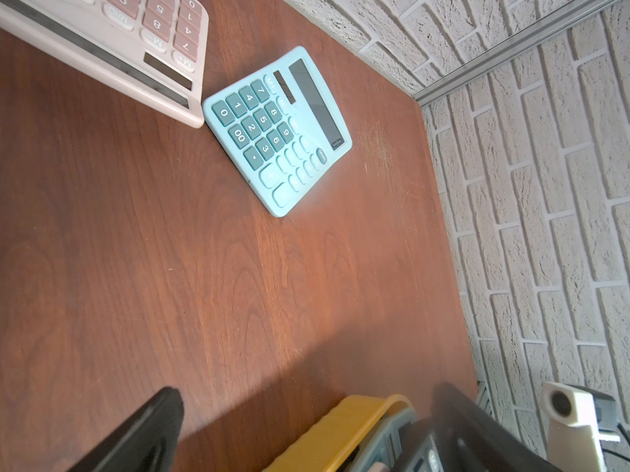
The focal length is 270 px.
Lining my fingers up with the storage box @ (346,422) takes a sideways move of 1.3 inches right.
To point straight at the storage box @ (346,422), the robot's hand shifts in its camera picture down.
